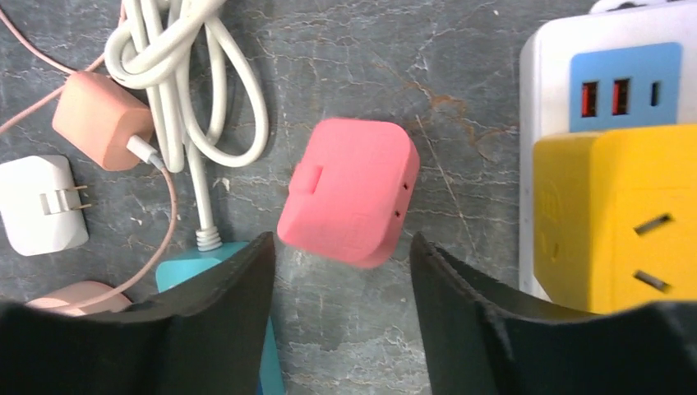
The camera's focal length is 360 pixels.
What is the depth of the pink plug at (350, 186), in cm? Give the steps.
True size ~ 6.4 cm
Endpoints: (330, 257), (370, 121)
Size in pixels = sqrt((370 - 330)**2 + (257 - 121)**2) = 142 px
Depth = focal length * true size / size in pixels = 360 * 6.4 / 142 = 16.2 cm
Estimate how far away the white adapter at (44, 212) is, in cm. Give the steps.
True size ~ 6.3 cm
Endpoints: (31, 156), (54, 251)
Size in pixels = sqrt((54 - 31)**2 + (251 - 156)**2) = 98 px
Depth = focal length * true size / size in pixels = 360 * 6.3 / 98 = 23.1 cm
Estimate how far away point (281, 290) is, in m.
0.212
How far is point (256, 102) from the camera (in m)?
0.187
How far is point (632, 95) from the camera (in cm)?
12.7
